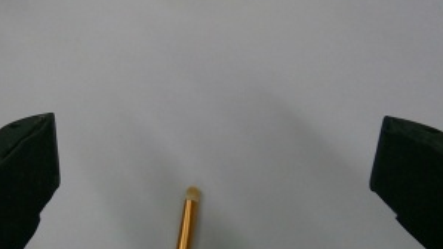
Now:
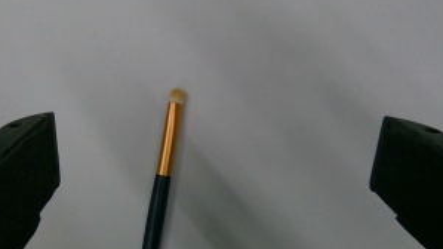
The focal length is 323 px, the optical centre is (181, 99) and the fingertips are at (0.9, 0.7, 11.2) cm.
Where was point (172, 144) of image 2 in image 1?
[188, 242]
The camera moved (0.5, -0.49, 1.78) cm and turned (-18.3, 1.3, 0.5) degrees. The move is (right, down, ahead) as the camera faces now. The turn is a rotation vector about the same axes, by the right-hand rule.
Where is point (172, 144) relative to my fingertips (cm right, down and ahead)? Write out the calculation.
Match in image 1: (188, 242)
Lens distortion: small
Corrected for the turn = (188, 242) rotated by (18.3, -1.3, -0.5) degrees = (181, 131)
Parallax in y = 131 - 144 = -13 px
Pixels from centre = 131 - 99 = 32 px
Depth = (focal length × move down - pixels from centre × move ahead) / parallax = (323 × (-0.49) - 32 × 1.78) / (-13) = (-158.27 - 56.96) / (-13) = -215.23 / (-13) = 16.6 cm
Right of the camera = (x - centre x) × depth / focal length = (172 - 181) × 16.6 / 323 = -0.5 cm
Down from the camera = (y - centre y) × depth / focal length = (144 - 99) × 16.6 / 323 = 2.3 cm
Offset = (right, down, depth) - fingertips = (-0.5, 2.3, 16.6) - (0.9, 0.7, 11.2) = (-1.4, 1.6, 5.4) cm
Between the fingers? no
